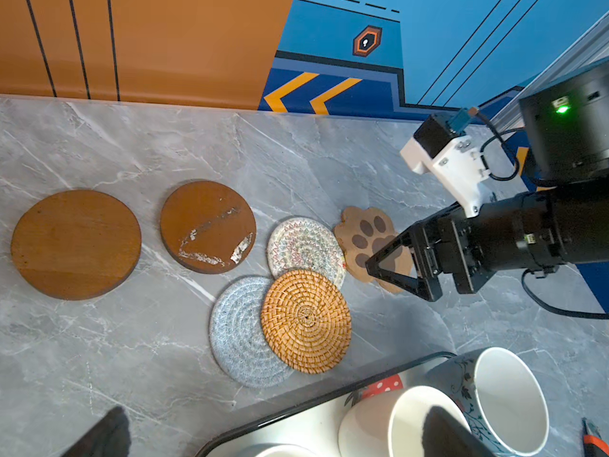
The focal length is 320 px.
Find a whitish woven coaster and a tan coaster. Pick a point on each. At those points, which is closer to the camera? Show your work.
Whitish woven coaster: at (304, 245), depth ~ 40.9 cm
Tan coaster: at (306, 311), depth ~ 36.5 cm
Depths: 36.5 < 40.9
Closer to the camera: tan coaster
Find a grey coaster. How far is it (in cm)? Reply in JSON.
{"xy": [243, 353], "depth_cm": 32.8}
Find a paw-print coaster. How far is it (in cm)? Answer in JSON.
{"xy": [364, 231], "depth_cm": 44.9}
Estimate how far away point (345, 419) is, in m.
0.314
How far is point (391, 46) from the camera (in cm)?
48.9
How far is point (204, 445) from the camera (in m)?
0.272
